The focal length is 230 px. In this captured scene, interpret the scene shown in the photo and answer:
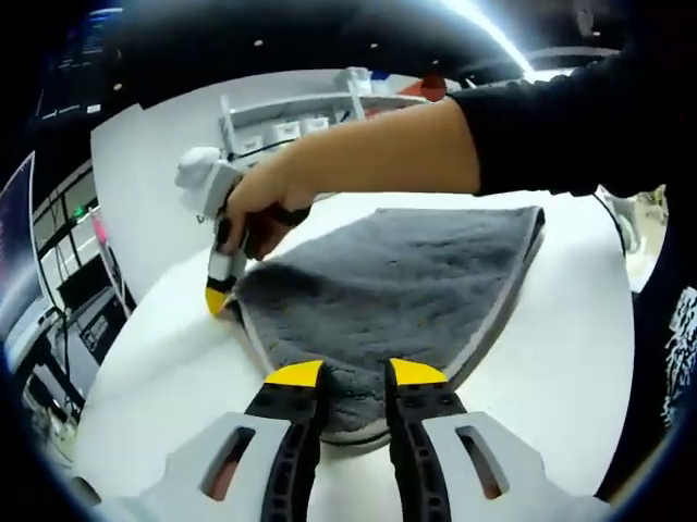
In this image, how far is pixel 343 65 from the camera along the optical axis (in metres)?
2.623

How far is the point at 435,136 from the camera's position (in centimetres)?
14.9

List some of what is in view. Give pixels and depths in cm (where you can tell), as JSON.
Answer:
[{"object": "white table", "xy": [546, 349]}, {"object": "gray towel", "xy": [403, 283], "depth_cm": 20.2}]

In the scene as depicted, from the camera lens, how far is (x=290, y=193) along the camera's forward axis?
0.681 feet

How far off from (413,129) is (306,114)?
3095 mm

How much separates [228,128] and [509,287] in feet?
7.545

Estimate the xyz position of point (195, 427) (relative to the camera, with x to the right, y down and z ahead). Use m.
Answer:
(-0.109, 0.117, 0.100)

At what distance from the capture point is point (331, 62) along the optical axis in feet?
8.020

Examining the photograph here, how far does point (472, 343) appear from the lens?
0.390 ft

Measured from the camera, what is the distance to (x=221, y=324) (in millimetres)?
230

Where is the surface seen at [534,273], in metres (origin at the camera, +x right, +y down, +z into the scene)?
(0.169, 0.013, 0.166)

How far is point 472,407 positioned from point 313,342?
11.5 cm

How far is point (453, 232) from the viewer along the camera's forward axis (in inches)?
11.00

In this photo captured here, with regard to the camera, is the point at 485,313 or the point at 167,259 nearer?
the point at 485,313

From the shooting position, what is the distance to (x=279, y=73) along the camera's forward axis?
2280 millimetres

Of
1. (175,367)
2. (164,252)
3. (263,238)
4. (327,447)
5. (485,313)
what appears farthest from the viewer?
(164,252)

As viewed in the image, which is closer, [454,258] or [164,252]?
[454,258]

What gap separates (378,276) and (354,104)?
277.6 cm
